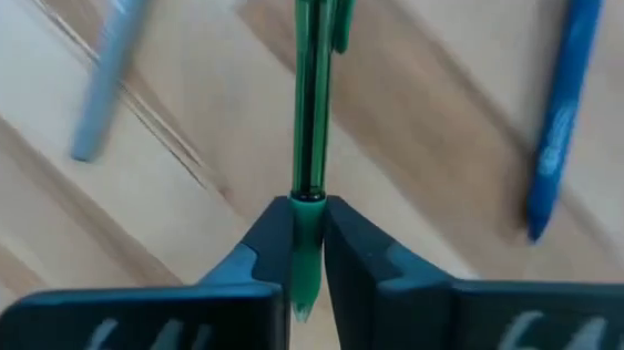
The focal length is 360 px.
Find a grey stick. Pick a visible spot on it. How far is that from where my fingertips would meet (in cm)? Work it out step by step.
Where the fingertips would meet: pixel (310, 212), depth ≈ 10.9 cm
Grey stick: pixel (115, 57), depth ≈ 12.2 cm
Ahead = object depth − fingertip depth = 12.2 − 10.9 = 1.3 cm
Right of the fingertips ≈ -6.5 cm
Down from the fingertips ≈ -5.1 cm
Distance = √(ahead² + right² + down²) = √(1.3² + (-6.5)² + (-5.1)²) = 8.4 cm
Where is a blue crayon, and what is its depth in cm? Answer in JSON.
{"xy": [558, 101], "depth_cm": 11.7}
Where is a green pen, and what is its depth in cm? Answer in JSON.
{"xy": [310, 84], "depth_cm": 8.8}
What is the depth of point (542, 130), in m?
0.122
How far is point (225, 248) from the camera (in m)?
0.140
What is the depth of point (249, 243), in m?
0.074
